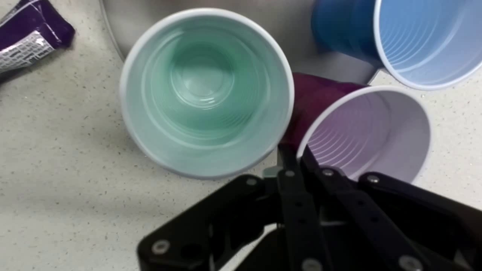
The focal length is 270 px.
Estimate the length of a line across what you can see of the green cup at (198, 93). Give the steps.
Real span ~ 9.1 cm
Endpoints: (120, 98), (293, 88)
Apparent span = sqrt((293 - 120)**2 + (98 - 88)**2) = 173 px
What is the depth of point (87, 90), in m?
0.252
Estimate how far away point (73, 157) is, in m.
0.269
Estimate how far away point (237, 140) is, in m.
0.188
